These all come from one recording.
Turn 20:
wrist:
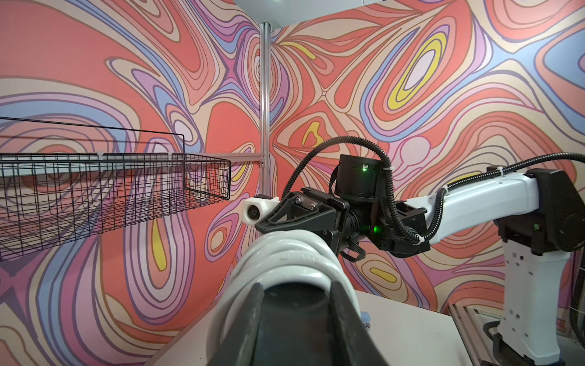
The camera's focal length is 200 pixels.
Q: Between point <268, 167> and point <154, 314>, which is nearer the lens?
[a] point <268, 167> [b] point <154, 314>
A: [b] point <154, 314>
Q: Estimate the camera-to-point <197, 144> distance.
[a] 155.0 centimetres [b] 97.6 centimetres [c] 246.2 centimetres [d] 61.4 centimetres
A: [d] 61.4 centimetres
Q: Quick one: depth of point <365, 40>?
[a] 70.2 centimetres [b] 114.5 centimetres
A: [a] 70.2 centimetres
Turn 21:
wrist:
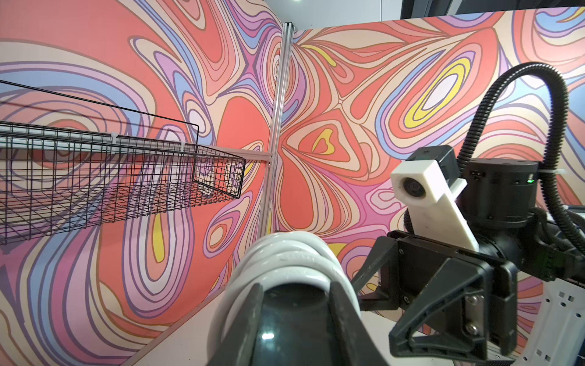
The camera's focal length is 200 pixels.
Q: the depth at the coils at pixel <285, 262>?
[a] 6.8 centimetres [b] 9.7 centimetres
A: [b] 9.7 centimetres
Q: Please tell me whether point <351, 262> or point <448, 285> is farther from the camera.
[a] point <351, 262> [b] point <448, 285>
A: [a] point <351, 262>
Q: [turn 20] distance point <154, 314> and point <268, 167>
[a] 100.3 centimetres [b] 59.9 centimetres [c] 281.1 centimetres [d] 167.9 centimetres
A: [b] 59.9 centimetres
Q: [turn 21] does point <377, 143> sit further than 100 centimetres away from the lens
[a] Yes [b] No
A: [b] No
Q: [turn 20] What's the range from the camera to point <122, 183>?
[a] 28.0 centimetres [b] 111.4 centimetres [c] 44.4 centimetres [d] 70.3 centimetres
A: [c] 44.4 centimetres
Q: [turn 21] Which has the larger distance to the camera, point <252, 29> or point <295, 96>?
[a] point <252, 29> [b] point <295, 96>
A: [b] point <295, 96>
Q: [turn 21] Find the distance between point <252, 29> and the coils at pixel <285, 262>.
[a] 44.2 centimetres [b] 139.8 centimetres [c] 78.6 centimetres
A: [c] 78.6 centimetres
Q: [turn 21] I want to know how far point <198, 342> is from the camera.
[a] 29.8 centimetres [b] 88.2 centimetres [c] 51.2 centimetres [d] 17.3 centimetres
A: [c] 51.2 centimetres
